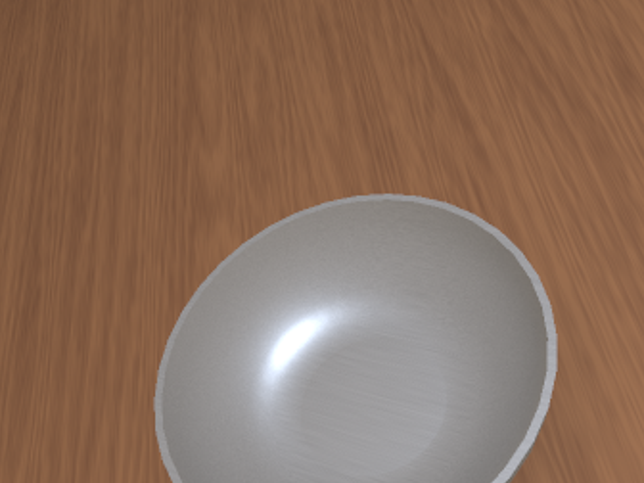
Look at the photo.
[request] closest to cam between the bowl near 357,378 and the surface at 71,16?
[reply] The bowl near 357,378
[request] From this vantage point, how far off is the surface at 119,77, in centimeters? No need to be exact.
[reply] 54cm
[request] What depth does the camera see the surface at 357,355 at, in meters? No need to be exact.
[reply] 0.36m
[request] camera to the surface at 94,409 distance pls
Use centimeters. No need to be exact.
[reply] 39cm
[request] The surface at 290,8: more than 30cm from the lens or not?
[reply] Yes
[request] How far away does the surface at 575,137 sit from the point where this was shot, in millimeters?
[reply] 403mm
